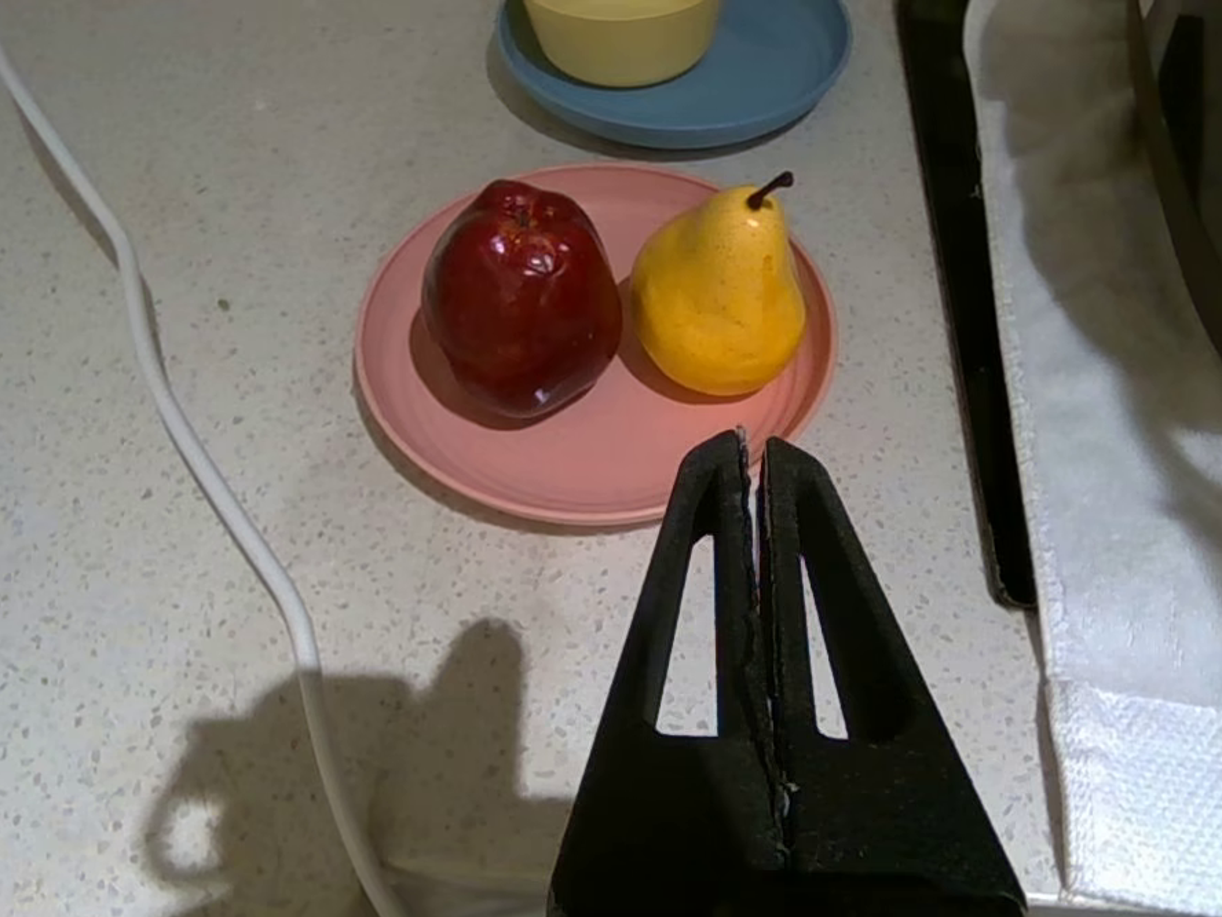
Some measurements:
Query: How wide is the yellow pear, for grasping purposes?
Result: 0.062 m.
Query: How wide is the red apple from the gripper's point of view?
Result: 0.064 m.
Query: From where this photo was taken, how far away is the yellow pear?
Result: 0.313 m.
